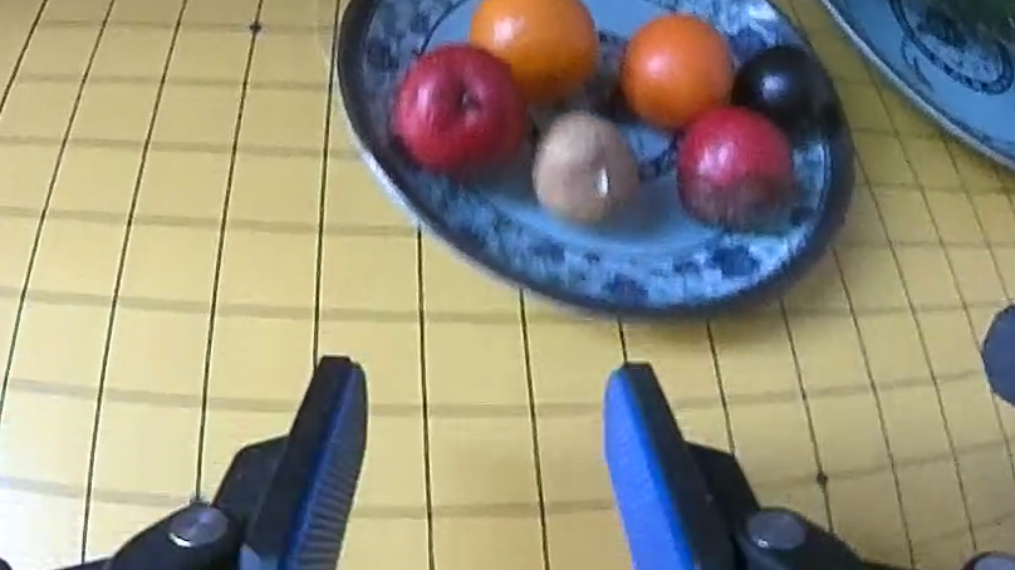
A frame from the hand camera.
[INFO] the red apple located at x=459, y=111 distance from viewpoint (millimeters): 167
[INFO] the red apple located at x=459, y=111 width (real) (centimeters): 3
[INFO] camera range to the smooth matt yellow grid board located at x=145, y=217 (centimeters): 17
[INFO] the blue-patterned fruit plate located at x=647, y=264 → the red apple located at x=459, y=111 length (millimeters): 60
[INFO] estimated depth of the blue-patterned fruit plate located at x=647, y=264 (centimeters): 18
